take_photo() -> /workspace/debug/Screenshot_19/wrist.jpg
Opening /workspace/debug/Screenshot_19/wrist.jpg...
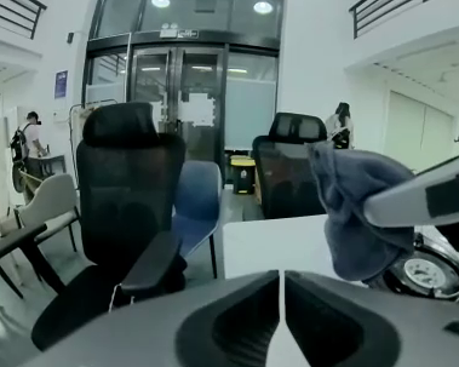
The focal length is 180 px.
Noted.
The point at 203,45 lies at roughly 9 ft from the camera.
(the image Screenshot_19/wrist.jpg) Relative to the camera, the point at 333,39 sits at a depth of 8 ft.
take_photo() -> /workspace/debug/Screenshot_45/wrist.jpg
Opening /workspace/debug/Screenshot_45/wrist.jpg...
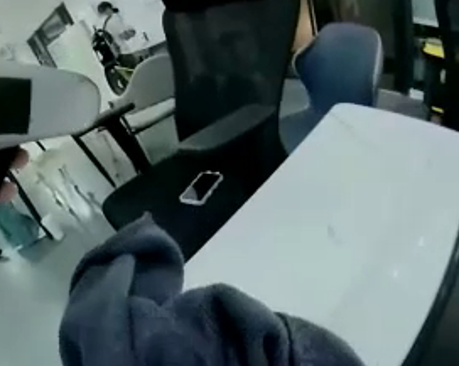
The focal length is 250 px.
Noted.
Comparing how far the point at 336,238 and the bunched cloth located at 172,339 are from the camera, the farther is the point at 336,238.
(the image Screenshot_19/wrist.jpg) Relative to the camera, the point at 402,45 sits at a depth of 4 ft.
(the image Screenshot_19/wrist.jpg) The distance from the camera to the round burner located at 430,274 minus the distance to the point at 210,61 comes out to -9 ft.
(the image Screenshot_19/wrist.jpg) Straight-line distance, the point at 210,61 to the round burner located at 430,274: 11 ft.
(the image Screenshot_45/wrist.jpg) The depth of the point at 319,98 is 4 ft.
